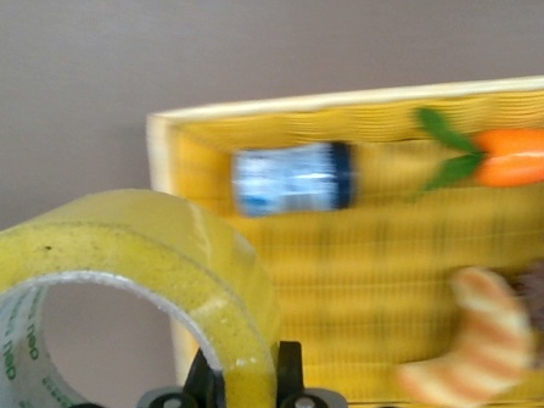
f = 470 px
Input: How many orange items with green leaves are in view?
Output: Just one
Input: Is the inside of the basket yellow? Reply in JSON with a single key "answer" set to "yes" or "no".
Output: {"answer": "yes"}
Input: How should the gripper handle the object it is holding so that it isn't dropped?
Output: Keep a firm, steady grip on the wall of the ring and lower it fully before letting go.
Input: Tell me the distance from the viewpoint to the tape near (153, 258).
Output: ~132 millimeters.
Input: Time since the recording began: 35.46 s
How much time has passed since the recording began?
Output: 35.46 seconds have passed since the recording began.
